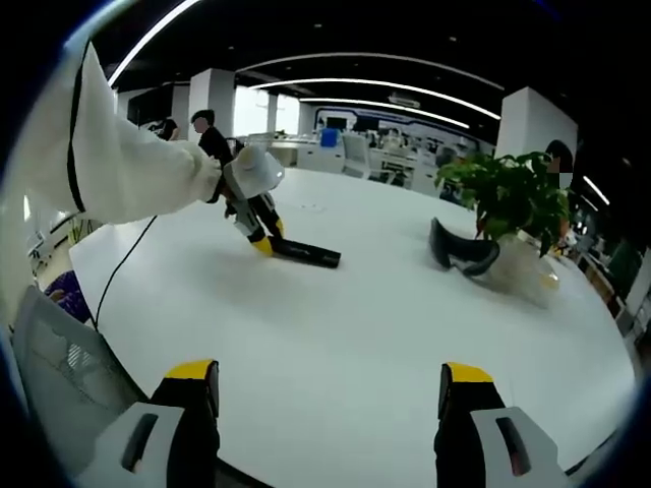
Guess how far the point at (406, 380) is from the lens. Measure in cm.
Approximately 20.9 cm.

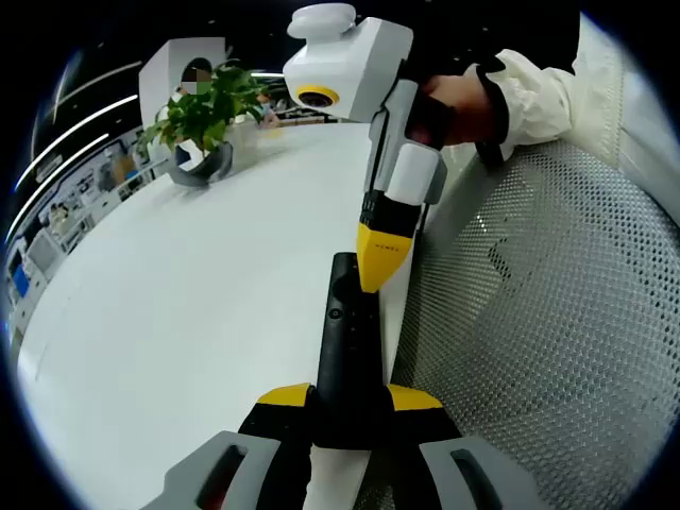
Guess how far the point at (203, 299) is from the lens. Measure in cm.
Approximately 17.9 cm.

